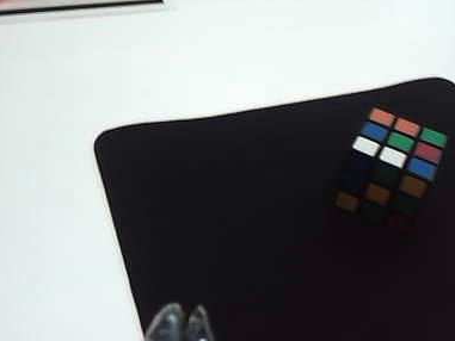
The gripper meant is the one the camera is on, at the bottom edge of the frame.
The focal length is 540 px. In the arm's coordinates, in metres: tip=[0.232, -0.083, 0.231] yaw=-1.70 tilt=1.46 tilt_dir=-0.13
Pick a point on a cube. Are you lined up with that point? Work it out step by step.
Cube: at (395, 154)
Where the gripper would land if it went straight down: below the picture
Gap right in the picture ≈ 0.127 m
Gap up in the picture ≈ 0.235 m
Picture right, in the arm's axes = (cos(yaw), sin(yaw)) = (cos(-1.70), sin(-1.70)) = (-0.129, -0.992)
Picture up, in the arm's axes = (-sin(yaw), cos(yaw)) = (0.992, -0.129)
Move = gap right * picture right + gap up * picture up = 0.127 * (-0.129, -0.992) + 0.235 * (0.992, -0.129) = (0.217, -0.156) m
Goal = tip + move = (0.232, -0.083) + (0.217, -0.156) = (0.449, -0.239) m
Length of the move = sqrt(0.217^2 + (-0.156)^2) = 0.267 m
Lined up (within 0.02 m)? 0.267 >= 0.02, so no
